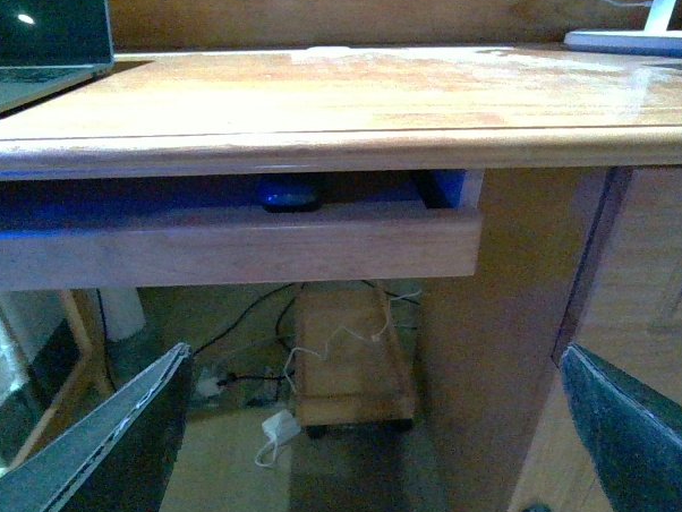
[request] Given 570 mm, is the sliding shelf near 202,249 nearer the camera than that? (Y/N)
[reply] Y
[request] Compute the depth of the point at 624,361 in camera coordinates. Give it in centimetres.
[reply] 41.6
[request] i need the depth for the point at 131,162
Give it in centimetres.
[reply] 28.3
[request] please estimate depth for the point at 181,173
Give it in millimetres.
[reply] 292
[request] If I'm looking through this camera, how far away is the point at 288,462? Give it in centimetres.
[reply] 111.3
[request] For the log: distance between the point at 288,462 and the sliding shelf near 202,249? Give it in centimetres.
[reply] 94.6
